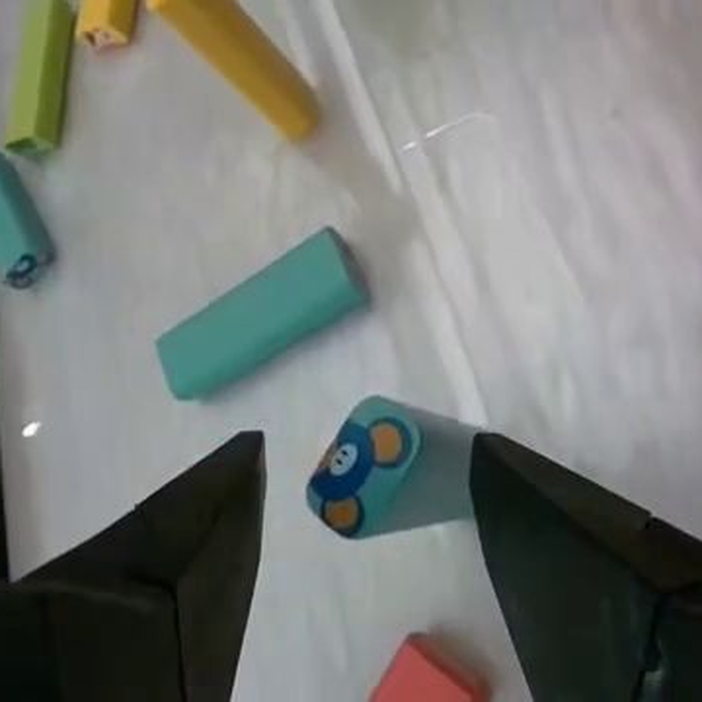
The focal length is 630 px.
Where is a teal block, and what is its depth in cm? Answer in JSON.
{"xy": [307, 291], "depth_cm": 19.3}
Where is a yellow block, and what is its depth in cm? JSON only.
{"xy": [283, 108], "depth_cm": 21.4}
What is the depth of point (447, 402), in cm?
18.4
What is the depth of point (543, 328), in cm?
17.4
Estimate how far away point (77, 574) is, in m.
0.06
